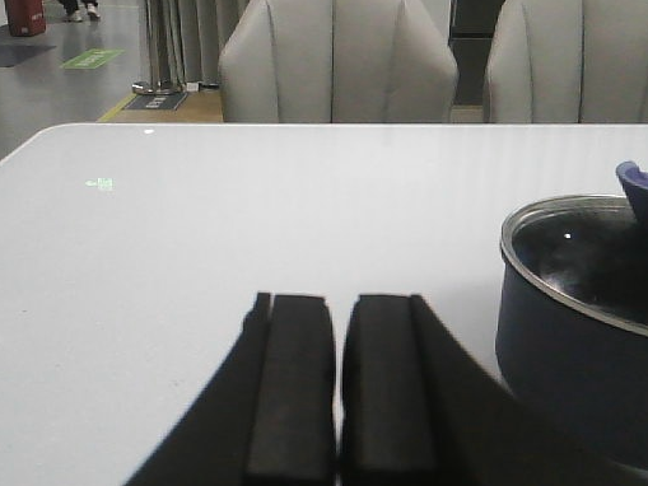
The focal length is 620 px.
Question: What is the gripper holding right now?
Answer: The gripper isn't holding anything.

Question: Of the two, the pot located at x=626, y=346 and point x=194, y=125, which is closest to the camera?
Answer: the pot located at x=626, y=346

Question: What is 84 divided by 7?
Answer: 12

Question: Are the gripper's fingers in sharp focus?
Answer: No, they're a bit blurry.

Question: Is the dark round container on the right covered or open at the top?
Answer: It is open at the top.

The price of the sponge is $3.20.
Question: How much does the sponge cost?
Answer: $3.20

